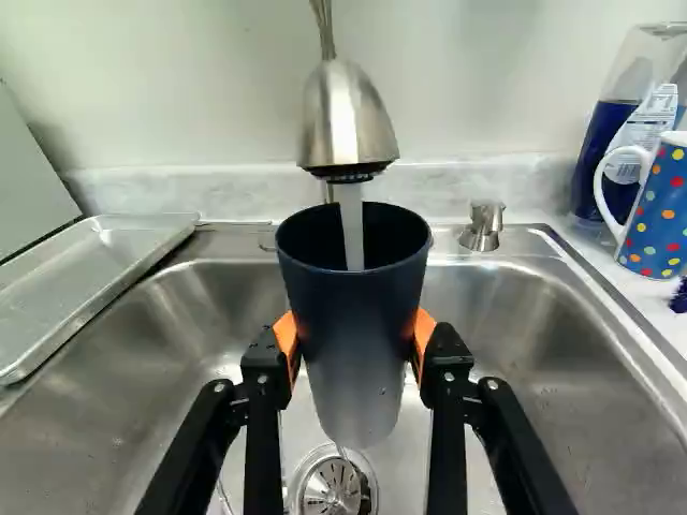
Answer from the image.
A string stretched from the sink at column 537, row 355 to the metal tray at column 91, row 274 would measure 0.630 m.
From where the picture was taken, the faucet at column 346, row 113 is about 0.119 m away.
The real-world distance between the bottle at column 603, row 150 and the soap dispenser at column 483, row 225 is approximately 0.159 m.
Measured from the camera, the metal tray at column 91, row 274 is 0.370 m away.
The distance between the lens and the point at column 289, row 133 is 0.408 m.
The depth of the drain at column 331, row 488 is 0.325 m.
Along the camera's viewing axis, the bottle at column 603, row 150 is 0.300 m out.
